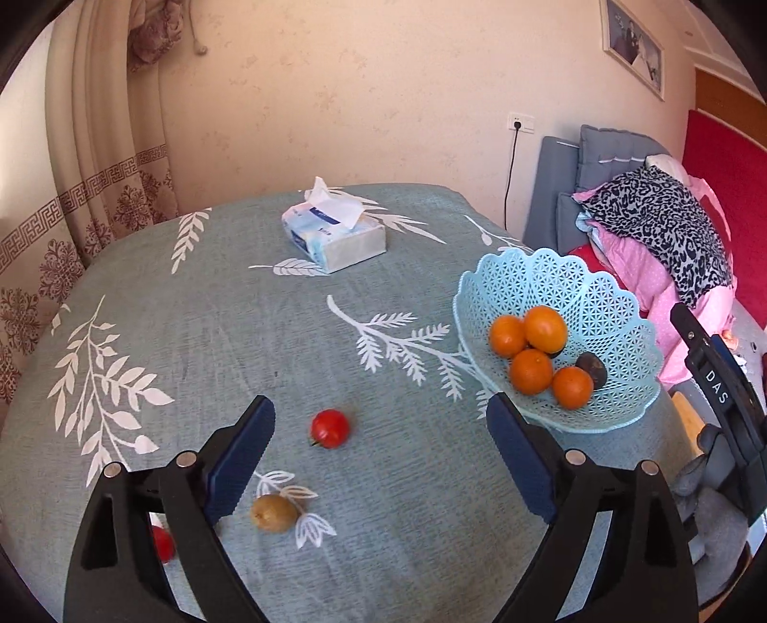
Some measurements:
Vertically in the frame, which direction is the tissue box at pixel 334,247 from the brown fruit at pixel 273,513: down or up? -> up
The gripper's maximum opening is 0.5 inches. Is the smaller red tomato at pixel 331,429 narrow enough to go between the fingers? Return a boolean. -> False
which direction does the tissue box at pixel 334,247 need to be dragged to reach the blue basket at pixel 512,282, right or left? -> right
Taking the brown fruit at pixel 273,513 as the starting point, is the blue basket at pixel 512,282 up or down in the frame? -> up
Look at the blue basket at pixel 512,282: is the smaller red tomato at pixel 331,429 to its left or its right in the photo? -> left
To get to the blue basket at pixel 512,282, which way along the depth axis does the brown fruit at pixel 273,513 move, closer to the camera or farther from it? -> farther
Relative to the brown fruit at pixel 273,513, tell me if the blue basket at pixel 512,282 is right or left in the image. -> right
